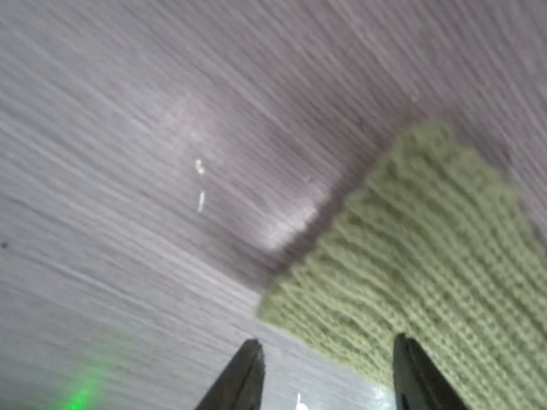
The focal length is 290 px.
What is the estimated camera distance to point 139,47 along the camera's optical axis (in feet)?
0.236

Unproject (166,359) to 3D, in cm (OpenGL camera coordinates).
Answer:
(-4.2, -5.9, -13.1)

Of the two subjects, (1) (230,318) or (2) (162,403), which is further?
(2) (162,403)

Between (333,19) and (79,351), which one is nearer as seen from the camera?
(333,19)

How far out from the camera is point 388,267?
0.326ft

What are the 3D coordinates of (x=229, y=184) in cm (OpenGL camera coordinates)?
(-1.2, 0.6, -8.8)

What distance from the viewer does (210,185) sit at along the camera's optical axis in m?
0.089

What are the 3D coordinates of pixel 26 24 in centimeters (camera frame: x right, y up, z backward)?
(-5.3, 3.7, -7.2)

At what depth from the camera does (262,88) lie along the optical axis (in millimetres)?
74

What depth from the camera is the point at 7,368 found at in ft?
0.444

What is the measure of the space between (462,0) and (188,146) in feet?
0.250

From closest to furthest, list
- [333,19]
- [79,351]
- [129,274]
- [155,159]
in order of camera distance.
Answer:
[333,19] < [155,159] < [129,274] < [79,351]

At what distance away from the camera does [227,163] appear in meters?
0.085

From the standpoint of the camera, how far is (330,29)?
66 millimetres

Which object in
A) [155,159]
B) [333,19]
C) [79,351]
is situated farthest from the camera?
[79,351]

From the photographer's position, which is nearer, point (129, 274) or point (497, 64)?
point (497, 64)

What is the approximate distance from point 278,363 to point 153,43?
0.392ft

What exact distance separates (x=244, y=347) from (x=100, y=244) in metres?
0.054

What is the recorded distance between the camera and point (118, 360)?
5.18 inches

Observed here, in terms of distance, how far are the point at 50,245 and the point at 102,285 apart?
19 mm

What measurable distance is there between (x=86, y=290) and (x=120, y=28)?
0.082 metres

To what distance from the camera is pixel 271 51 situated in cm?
6.9

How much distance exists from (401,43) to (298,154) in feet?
0.122
